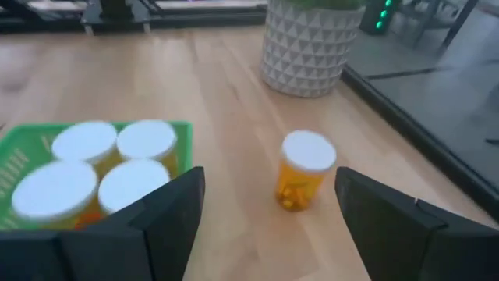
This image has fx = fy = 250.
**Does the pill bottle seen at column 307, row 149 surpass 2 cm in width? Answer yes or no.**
Yes

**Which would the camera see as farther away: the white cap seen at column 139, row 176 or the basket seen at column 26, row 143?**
basket

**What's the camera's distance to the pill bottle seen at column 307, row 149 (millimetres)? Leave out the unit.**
211

